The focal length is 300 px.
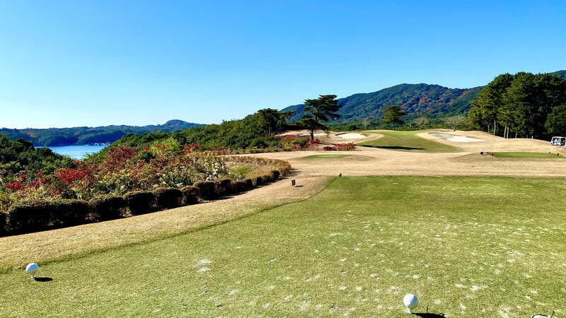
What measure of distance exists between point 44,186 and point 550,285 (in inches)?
903

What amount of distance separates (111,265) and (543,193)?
18.9 meters

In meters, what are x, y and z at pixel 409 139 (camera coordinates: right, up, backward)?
(24.27, 3.74, -56.75)

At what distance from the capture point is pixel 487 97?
224 feet

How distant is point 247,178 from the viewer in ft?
75.6

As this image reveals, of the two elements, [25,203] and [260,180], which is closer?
[25,203]

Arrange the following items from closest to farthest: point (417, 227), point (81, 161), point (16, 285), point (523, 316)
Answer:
point (523, 316) < point (16, 285) < point (417, 227) < point (81, 161)

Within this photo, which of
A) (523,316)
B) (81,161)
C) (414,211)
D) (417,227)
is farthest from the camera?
(81,161)

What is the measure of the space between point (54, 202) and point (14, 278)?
20.2 ft

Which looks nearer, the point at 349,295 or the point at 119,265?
the point at 349,295

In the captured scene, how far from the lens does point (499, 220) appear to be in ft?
33.9

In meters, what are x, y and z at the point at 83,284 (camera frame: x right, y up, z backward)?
(-4.44, -2.80, -6.58)

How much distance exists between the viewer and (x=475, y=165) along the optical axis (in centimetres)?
2770

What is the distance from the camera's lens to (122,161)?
27.4 metres

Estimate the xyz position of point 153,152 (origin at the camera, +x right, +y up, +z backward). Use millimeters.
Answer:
(-14937, 773, -33969)

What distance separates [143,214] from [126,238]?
4.52 m

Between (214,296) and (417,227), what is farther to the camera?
(417,227)

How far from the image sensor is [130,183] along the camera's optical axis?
1878 cm

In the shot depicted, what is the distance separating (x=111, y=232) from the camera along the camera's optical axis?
10.5 metres

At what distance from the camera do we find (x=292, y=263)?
24.0 ft

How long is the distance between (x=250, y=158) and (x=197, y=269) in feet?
91.9

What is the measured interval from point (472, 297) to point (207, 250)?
21.1 feet

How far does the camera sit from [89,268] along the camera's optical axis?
24.4 feet
